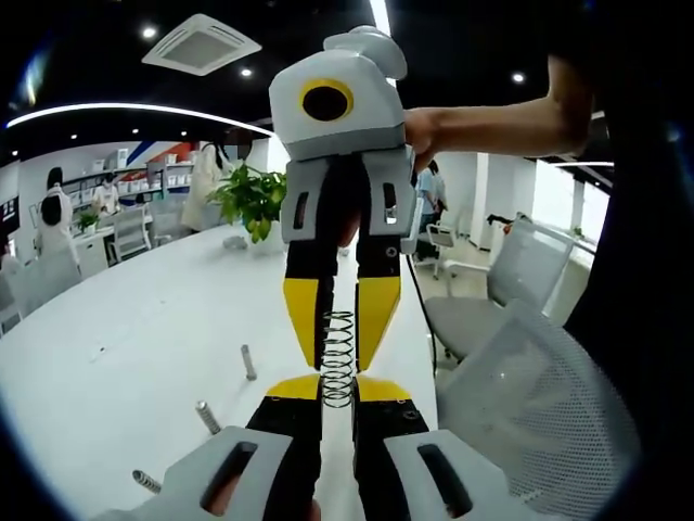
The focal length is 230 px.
the pins seen at column 207, row 415 observed depth ... 18 centimetres
the point at column 313, row 126 or the point at column 453, row 188 in front ... the point at column 313, row 126
the point at column 446, row 155 camera distance ... 443 centimetres
the point at column 202, row 212-the point at column 403, row 155 closer to camera ... the point at column 403, row 155
the point at column 316, row 118 distance from lens ... 10 centimetres
